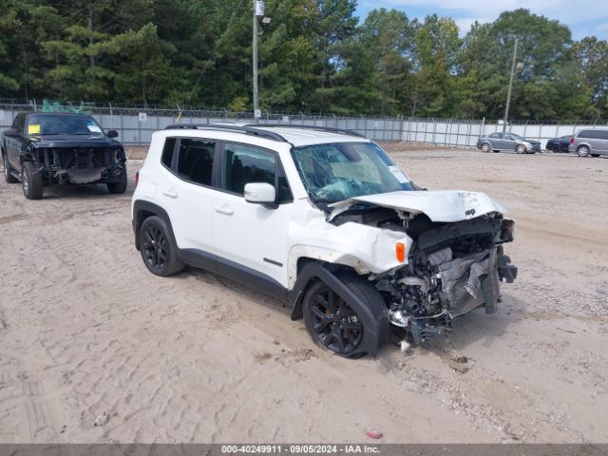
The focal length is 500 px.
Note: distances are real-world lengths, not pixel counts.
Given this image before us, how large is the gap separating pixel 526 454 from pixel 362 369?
1312 millimetres

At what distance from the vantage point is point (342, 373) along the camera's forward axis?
393cm

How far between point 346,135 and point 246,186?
65.7 inches

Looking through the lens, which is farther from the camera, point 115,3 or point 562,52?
point 562,52

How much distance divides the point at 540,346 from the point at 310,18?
5143cm

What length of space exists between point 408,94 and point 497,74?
40.6 feet

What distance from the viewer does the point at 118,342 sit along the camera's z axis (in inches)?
174

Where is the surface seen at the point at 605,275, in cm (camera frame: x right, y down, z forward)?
(409, 64, 682)

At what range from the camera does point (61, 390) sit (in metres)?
3.65

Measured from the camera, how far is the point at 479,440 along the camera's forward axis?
320 cm

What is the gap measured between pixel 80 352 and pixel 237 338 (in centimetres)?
131

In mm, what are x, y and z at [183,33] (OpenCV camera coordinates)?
(-10040, -16230, 42031)

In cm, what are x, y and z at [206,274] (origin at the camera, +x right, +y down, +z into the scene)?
(-121, 57, 625)

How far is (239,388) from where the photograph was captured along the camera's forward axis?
3.75 metres

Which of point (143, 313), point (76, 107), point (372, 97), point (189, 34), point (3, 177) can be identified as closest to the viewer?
point (143, 313)

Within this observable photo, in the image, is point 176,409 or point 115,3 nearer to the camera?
point 176,409

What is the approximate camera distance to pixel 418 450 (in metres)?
3.11

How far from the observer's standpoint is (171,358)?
416 cm

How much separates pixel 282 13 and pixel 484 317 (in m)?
48.1

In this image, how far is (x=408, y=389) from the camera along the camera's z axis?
3.75 meters

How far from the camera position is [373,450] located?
3.11m

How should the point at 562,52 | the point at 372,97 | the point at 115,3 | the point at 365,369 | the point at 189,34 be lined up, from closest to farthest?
the point at 365,369
the point at 115,3
the point at 189,34
the point at 372,97
the point at 562,52

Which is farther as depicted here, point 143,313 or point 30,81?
point 30,81
